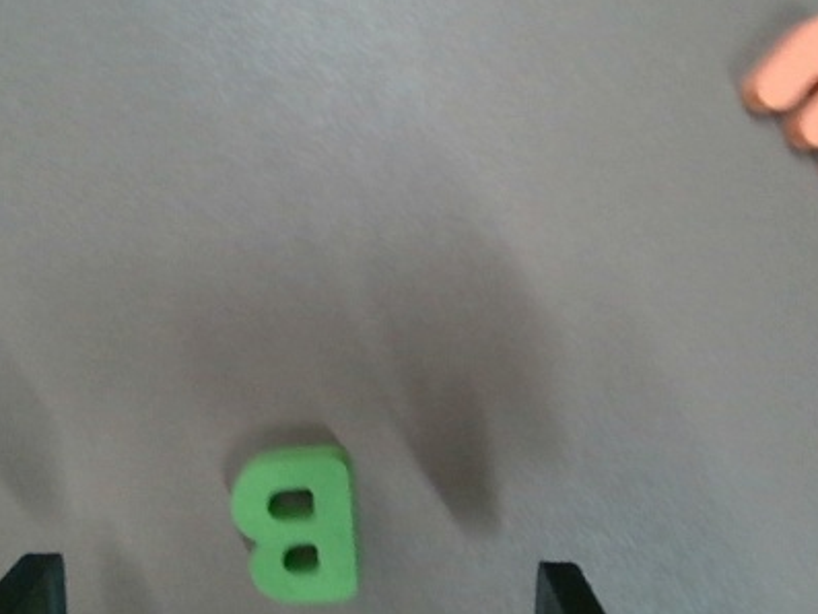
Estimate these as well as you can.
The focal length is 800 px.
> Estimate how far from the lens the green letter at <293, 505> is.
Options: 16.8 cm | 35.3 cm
16.8 cm
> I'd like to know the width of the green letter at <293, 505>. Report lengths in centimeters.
2.3 cm.
